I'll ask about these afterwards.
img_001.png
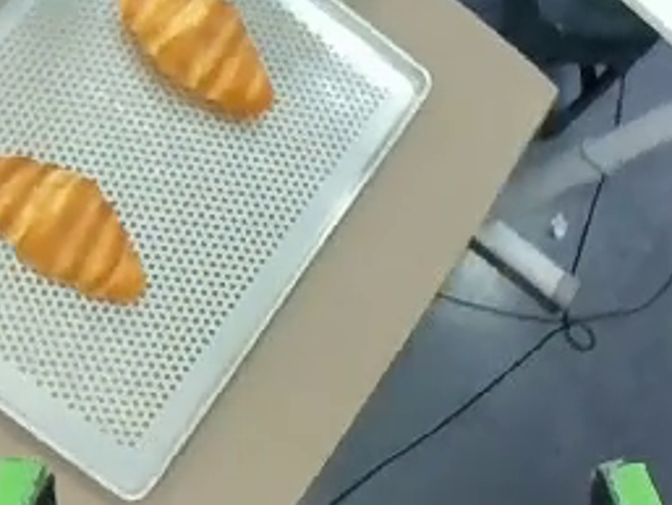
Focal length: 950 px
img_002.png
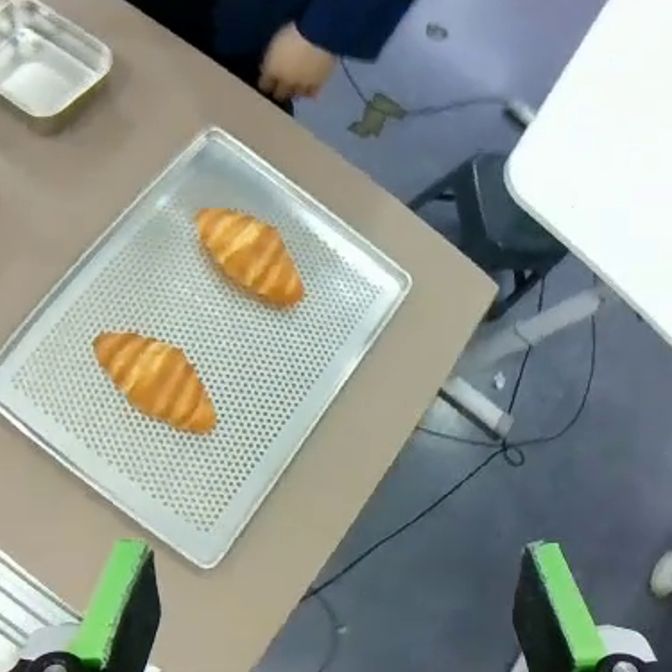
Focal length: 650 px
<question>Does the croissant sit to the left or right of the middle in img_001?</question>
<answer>left</answer>
